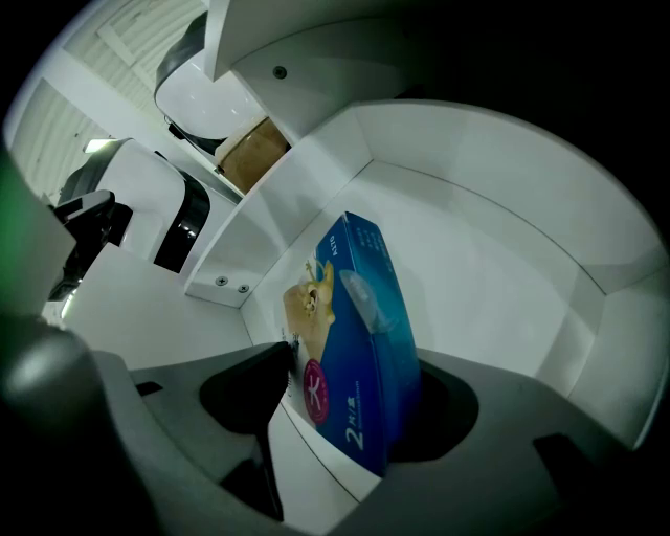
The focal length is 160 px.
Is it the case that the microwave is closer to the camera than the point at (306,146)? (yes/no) No microwave in this image
